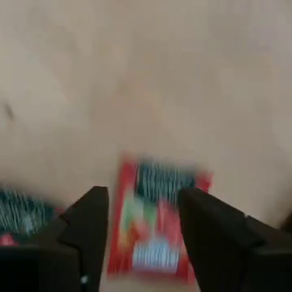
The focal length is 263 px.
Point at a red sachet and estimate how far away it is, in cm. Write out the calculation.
Position in the image: (158, 207)
Opposite edges: (151, 275), (166, 164)
Apparent size = sqrt((166 - 151)**2 + (275 - 164)**2) = 112 px
Actual size ~ 7.5 cm
Distance from the camera = focal length * actual size / apparent size = 263 * 7.5 / 112 = 17.6 cm
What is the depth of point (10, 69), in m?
0.156
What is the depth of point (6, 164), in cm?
15.6
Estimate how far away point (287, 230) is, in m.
0.194
